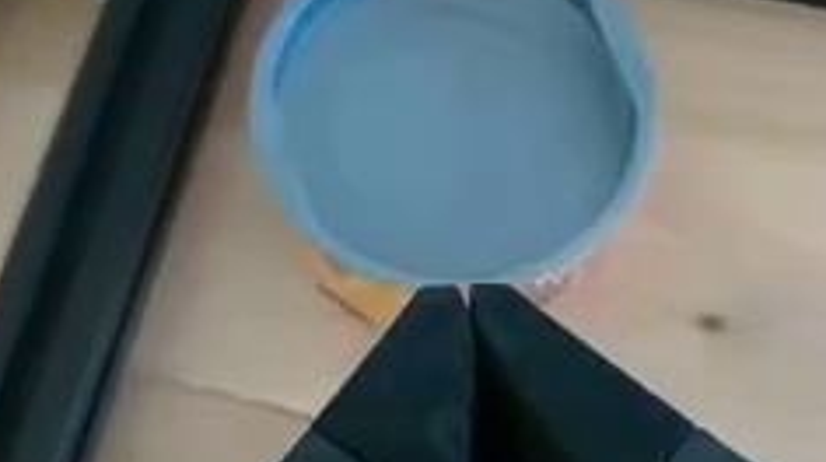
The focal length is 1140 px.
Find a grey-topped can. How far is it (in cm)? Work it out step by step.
Pixel: (453, 131)
Endpoints: (250, 103), (656, 103)
Span in pixels = 656 - 250 = 406 px
Actual span ≈ 6.4 cm
Depth = focal length × actual span / span in pixels = 1140 × 6.4 / 406 = 18.0 cm
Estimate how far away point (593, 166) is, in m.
0.177
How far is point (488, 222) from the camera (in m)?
0.175
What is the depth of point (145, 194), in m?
0.192
